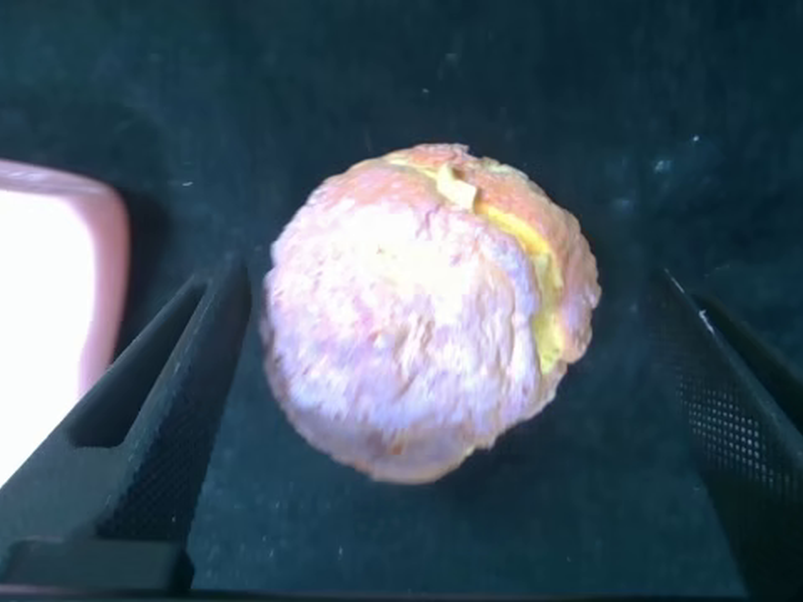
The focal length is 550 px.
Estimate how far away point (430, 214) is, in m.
0.097
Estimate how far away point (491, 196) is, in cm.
10.6
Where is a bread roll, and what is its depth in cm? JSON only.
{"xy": [434, 310], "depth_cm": 9.3}
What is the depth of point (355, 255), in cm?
9.6
